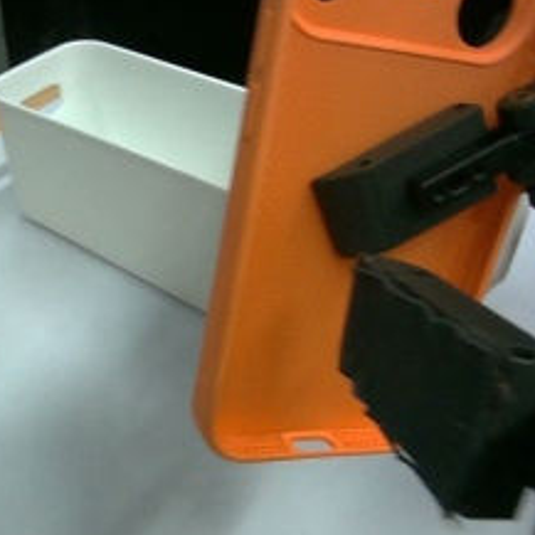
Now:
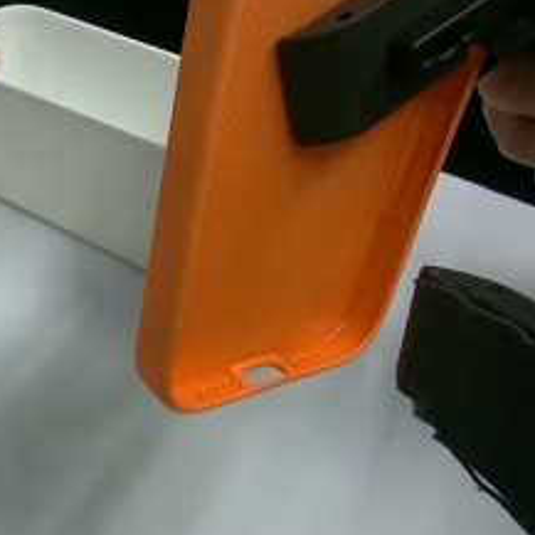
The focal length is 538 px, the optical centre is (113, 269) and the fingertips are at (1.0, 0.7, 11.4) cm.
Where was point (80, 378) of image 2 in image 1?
[139, 415]
